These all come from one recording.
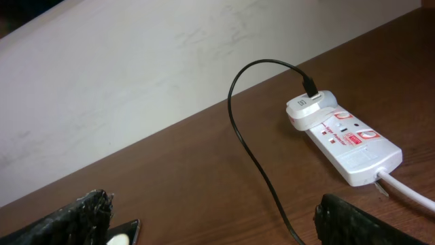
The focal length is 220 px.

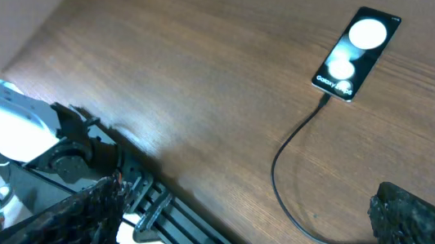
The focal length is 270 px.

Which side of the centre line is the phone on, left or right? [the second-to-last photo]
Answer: left
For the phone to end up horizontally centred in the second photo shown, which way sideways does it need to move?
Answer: left
